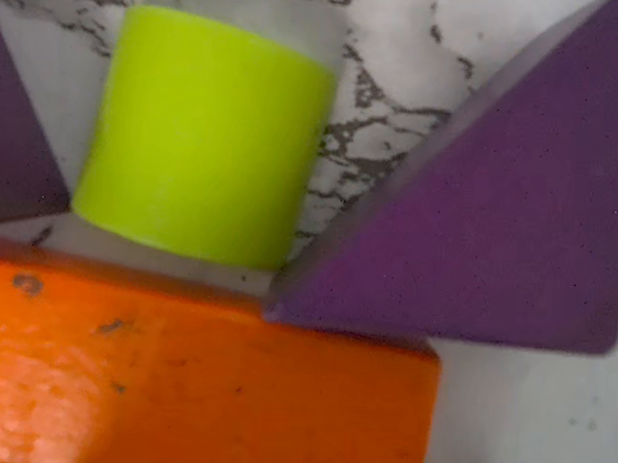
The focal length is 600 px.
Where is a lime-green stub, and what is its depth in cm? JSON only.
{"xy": [202, 134], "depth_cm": 8.2}
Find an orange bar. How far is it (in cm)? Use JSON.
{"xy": [110, 393], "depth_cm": 8.3}
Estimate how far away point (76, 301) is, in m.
0.083
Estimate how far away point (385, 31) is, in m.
0.098
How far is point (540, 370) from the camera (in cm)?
9.8
